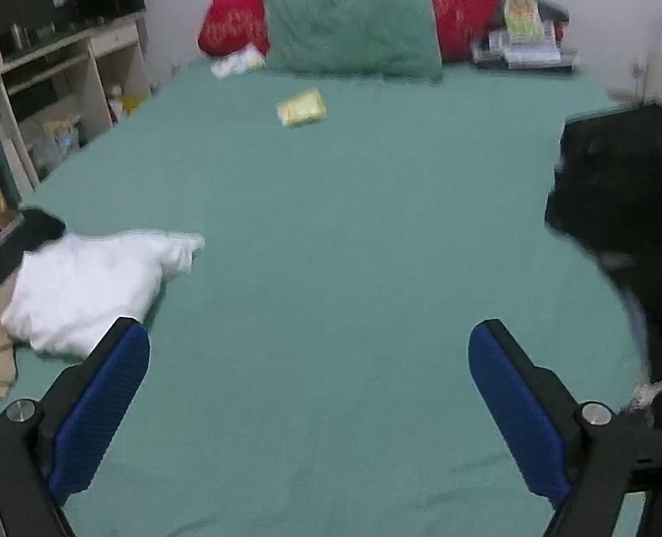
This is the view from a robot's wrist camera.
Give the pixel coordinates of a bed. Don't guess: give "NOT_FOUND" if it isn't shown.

(313, 234)

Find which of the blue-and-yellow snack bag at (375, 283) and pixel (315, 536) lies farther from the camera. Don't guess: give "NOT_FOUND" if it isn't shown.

NOT_FOUND

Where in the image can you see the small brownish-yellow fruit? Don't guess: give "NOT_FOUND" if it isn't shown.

NOT_FOUND

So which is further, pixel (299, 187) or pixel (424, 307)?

pixel (299, 187)

